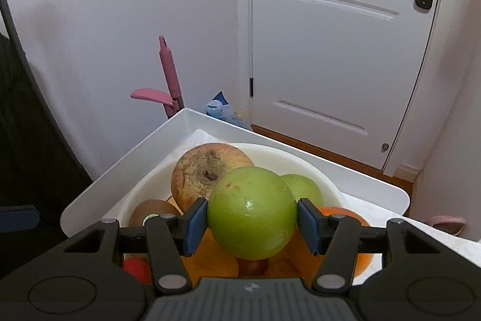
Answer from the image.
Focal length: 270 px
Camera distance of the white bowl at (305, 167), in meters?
Approximately 0.247 meters.
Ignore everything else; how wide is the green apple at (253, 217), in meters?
I'd say 0.043 meters.
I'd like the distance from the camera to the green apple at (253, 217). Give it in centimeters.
Close to 11.6 centimeters.
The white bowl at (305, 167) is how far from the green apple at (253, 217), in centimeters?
It's about 14.1 centimeters.
